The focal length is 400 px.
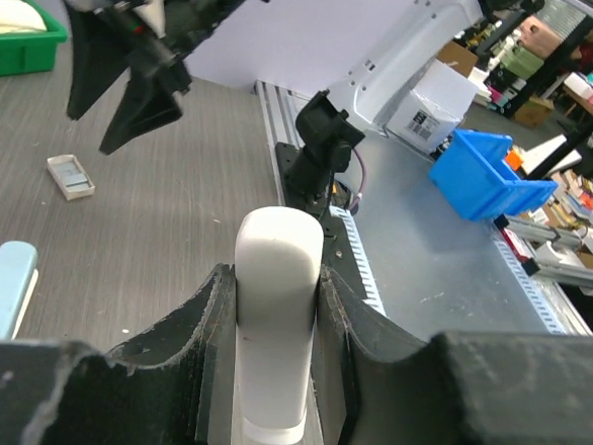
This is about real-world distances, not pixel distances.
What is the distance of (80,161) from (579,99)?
3003mm

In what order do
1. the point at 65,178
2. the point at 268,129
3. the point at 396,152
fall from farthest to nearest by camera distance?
the point at 396,152
the point at 268,129
the point at 65,178

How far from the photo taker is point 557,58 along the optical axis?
386.0cm

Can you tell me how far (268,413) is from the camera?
0.491 feet

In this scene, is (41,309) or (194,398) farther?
(41,309)

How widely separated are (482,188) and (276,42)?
1.574 feet

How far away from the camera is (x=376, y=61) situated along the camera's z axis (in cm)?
48.3

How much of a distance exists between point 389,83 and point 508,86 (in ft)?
14.24

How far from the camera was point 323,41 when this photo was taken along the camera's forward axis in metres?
0.79

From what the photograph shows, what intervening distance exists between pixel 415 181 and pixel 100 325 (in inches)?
25.44

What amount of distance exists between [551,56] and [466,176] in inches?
161.04

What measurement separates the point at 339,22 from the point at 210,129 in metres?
0.35

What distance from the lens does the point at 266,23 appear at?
2.410ft

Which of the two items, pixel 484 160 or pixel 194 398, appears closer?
pixel 194 398

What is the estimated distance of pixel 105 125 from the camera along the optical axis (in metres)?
0.54

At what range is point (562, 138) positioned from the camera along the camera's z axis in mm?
3148

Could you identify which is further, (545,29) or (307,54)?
(545,29)

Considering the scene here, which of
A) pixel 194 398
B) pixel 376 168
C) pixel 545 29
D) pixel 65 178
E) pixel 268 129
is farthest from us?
pixel 545 29

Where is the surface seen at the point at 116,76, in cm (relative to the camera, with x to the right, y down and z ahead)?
(-16.2, -13.2, 35.1)

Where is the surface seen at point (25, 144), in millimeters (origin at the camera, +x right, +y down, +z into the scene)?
(-320, -93, 457)

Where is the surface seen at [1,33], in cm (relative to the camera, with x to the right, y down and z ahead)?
(-36.3, -23.2, 47.5)

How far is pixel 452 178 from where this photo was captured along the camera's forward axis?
80.2 centimetres

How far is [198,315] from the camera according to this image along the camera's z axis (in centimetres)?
9.2
